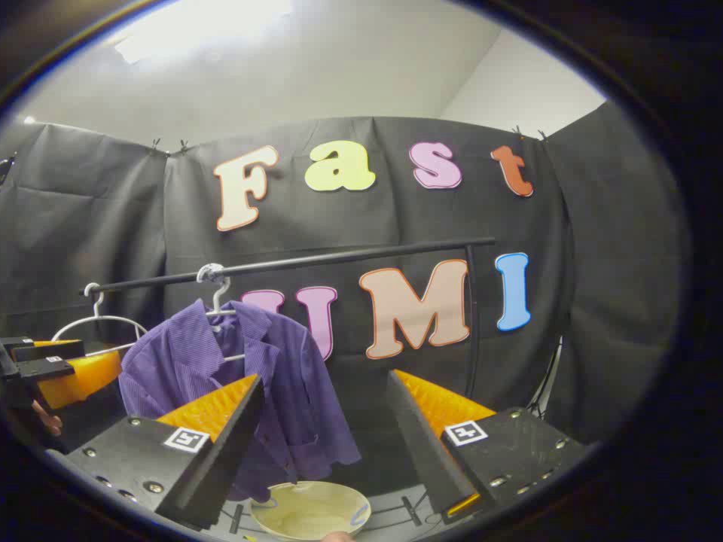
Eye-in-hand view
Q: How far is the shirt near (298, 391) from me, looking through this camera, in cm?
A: About 42.5 cm
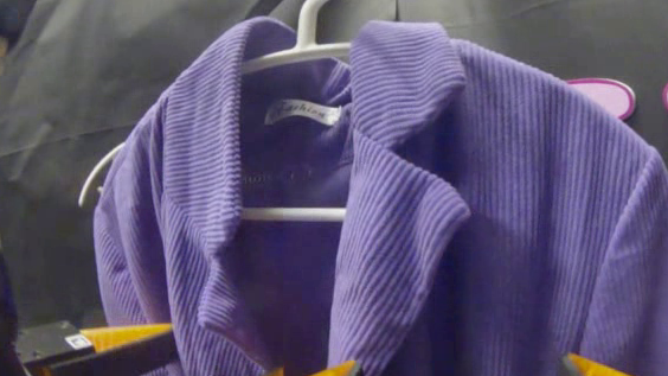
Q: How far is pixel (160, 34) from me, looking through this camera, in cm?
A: About 70.4 cm
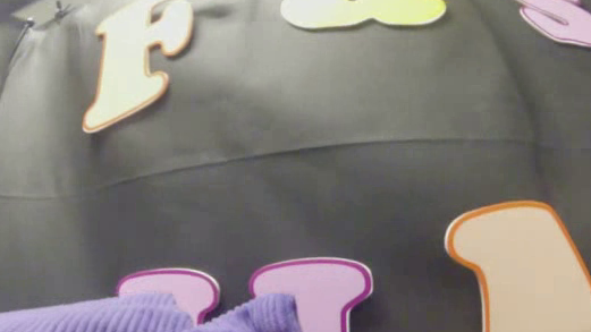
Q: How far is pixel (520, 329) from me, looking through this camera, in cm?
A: About 26.4 cm
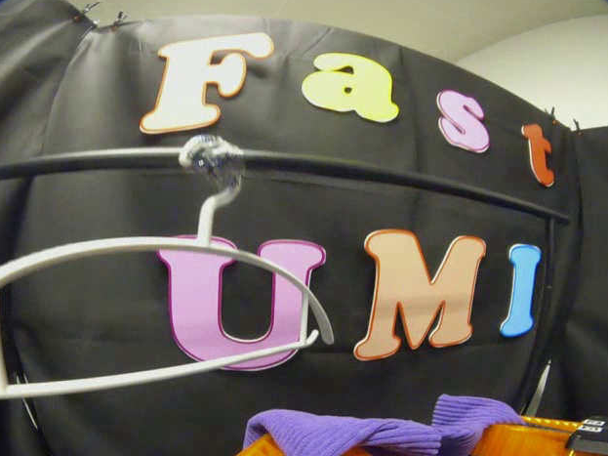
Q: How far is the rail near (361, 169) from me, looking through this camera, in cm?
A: About 25.2 cm
